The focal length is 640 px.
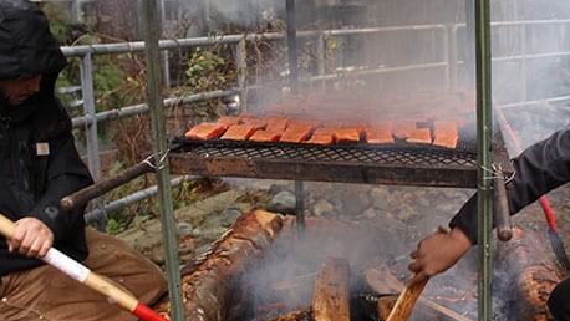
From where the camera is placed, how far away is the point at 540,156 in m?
2.72

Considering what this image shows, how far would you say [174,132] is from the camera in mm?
6484

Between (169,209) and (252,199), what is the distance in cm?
314

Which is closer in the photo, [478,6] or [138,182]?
[478,6]

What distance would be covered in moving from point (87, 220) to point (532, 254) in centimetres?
285

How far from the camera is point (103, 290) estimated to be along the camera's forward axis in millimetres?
2580

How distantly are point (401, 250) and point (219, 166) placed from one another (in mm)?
2068

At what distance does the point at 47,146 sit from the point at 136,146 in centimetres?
356

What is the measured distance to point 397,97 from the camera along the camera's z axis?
12.7ft

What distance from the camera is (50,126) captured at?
3.12 meters

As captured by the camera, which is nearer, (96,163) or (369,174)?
(369,174)

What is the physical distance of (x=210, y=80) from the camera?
6835 mm

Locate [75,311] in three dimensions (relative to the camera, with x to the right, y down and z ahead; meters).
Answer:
(-0.87, 0.63, 2.84)

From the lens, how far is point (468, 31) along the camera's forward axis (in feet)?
14.0

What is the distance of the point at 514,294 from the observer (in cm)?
336

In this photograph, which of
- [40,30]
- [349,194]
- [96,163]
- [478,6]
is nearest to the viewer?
[478,6]

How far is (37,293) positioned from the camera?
2.81 meters

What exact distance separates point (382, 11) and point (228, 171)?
241 inches

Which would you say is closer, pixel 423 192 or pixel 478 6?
pixel 478 6

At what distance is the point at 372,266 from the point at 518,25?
20.7ft

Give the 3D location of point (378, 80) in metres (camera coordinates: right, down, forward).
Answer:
(1.33, -1.14, 9.00)

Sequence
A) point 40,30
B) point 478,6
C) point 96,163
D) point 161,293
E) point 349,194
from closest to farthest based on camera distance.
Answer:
point 478,6
point 40,30
point 161,293
point 96,163
point 349,194

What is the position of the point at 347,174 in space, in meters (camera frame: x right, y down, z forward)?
(0.24, 0.05, 2.44)
